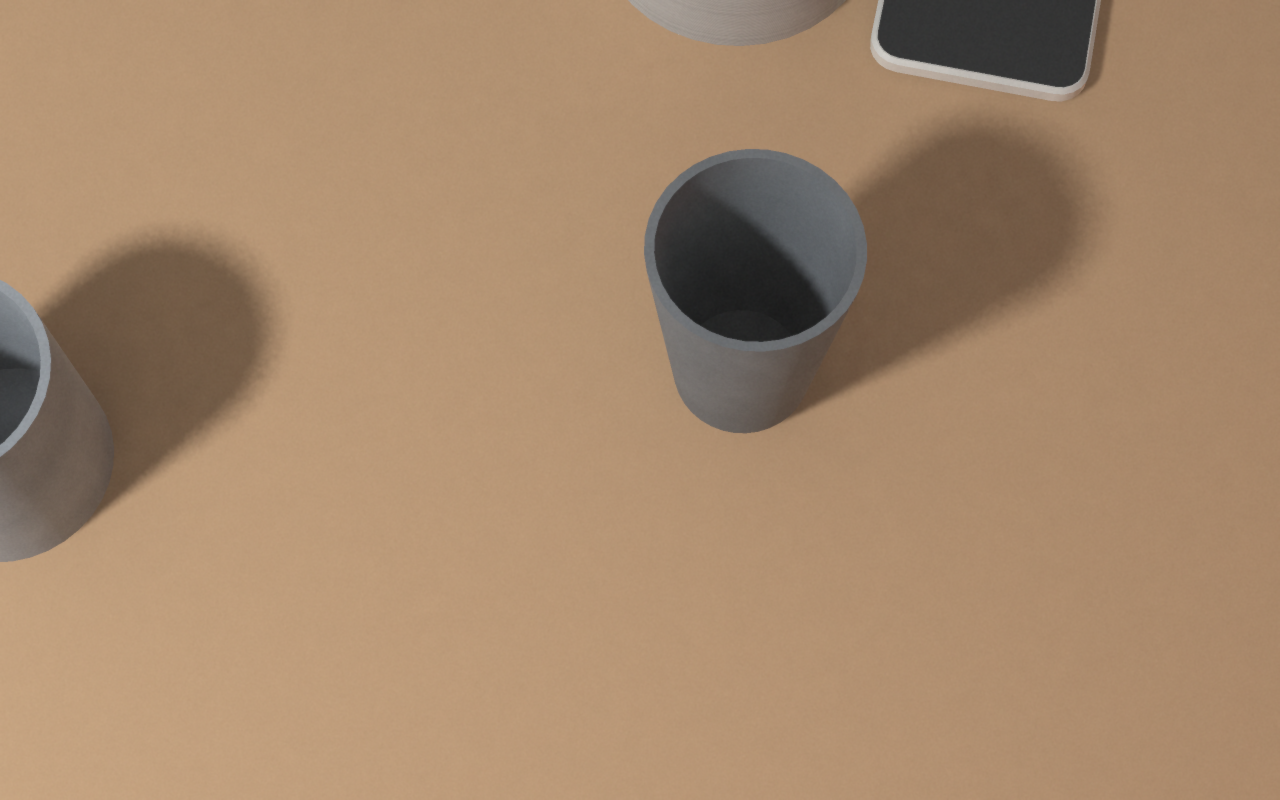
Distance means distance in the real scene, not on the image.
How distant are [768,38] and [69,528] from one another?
294 mm

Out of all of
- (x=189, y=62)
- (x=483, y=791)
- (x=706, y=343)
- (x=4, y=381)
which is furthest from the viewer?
(x=189, y=62)

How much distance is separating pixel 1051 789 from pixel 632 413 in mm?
181

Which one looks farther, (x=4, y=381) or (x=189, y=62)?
(x=189, y=62)

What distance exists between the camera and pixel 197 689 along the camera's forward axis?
2.175ft

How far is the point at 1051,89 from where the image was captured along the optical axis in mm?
731

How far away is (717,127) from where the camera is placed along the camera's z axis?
0.734 meters

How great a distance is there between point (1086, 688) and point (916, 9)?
24.7 centimetres

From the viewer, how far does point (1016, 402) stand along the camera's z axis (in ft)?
2.287

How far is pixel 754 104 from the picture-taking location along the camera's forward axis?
29.04 inches

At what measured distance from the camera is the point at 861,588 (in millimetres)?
674

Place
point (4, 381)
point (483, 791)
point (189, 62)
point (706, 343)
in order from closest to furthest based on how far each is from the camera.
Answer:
point (706, 343) < point (483, 791) < point (4, 381) < point (189, 62)

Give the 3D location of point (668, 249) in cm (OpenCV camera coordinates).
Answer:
(0.9, -4.6, 63.7)

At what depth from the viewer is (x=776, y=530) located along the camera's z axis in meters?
0.681

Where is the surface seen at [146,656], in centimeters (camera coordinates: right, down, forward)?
(-15.7, 8.2, 66.7)

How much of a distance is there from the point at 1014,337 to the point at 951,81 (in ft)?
0.323

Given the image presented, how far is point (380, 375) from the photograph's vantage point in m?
0.701

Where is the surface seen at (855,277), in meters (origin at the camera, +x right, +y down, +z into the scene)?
(0.063, -0.036, 0.609)

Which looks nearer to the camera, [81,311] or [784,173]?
[784,173]

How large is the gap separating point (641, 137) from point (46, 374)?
0.227m

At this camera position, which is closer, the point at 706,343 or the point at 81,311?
the point at 706,343

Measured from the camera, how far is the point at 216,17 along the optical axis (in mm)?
751

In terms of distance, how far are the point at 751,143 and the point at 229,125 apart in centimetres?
18.3
